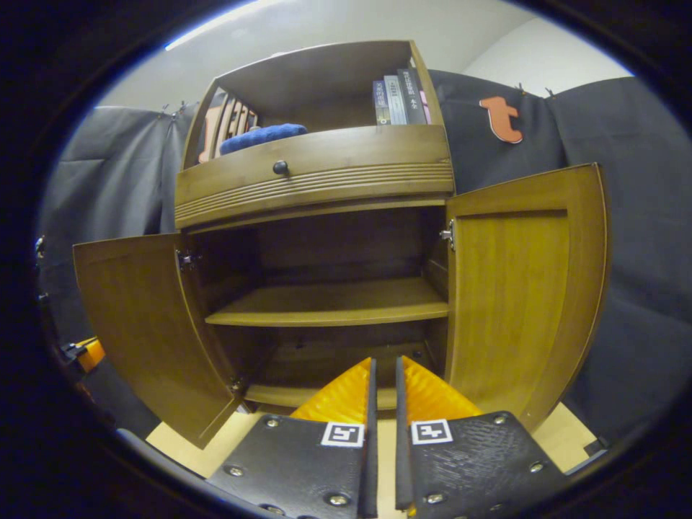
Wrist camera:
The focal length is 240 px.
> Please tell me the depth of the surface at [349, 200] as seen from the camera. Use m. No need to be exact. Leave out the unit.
0.36
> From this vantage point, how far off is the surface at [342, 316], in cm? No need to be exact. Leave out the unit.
45
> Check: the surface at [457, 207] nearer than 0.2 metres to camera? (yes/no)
no
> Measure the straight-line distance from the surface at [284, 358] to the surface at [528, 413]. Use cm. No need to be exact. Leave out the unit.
78
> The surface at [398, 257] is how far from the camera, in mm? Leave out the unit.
688
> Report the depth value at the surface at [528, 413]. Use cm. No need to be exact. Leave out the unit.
13
